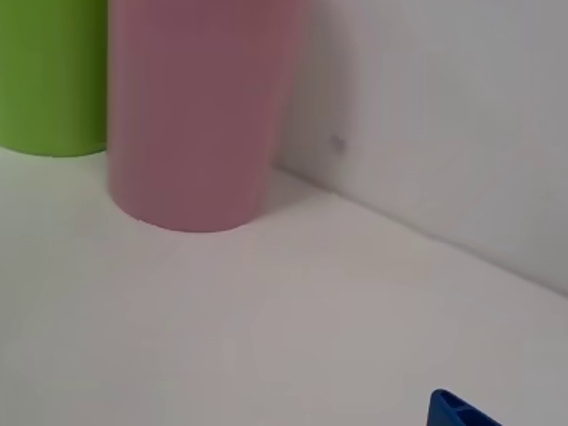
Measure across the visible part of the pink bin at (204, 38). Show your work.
Real size ≈ 14.1 cm
Opposite edges: (110, 51), (289, 92)
Size in pixels = √((289 − 110)² + (92 − 51)²) = 184 px
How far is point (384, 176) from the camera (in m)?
0.554
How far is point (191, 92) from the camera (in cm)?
42.3
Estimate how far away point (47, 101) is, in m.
0.533
